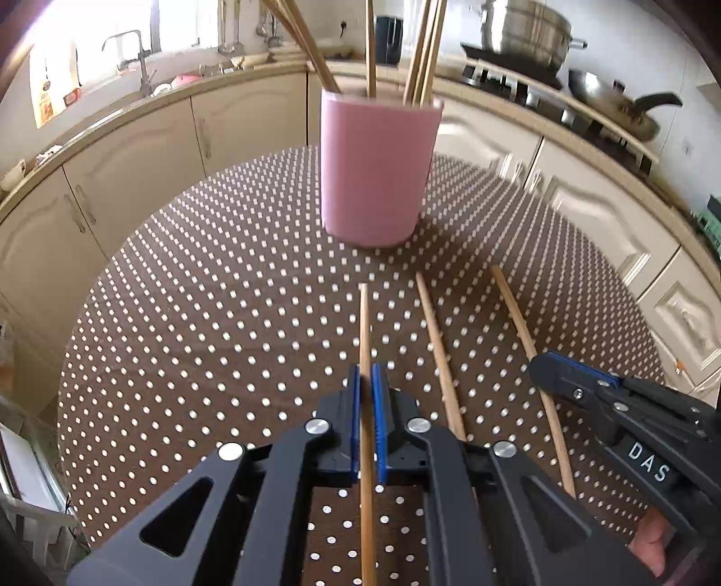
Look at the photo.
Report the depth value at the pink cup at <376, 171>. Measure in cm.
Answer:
The pink cup at <376, 171> sits 16 centimeters from the camera.
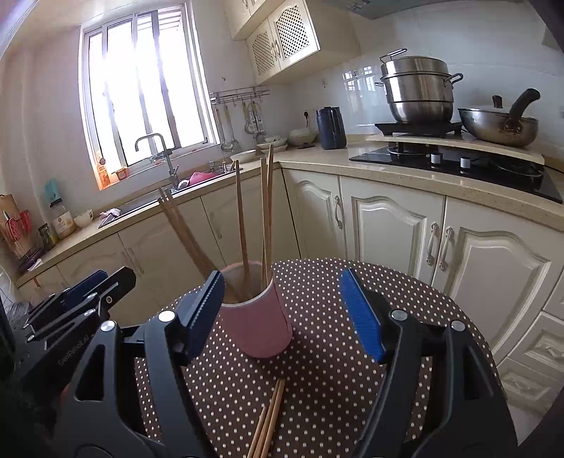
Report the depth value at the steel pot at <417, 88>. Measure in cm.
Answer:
The steel pot at <417, 88> sits 54 centimeters from the camera.
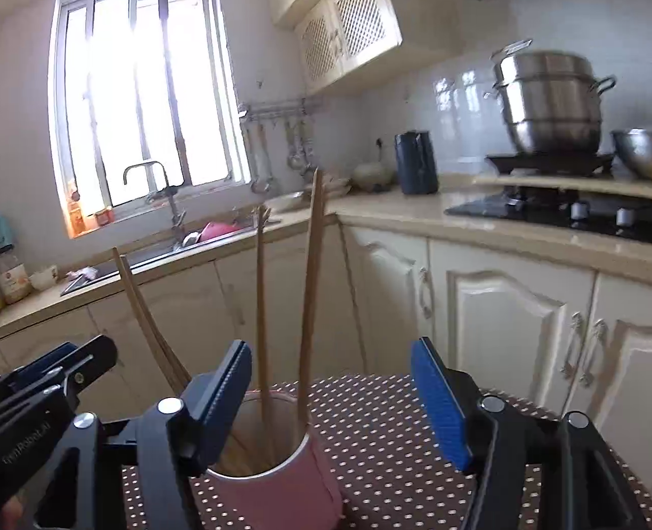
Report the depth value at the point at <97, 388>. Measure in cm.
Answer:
The point at <97, 388> sits 77 centimeters from the camera.
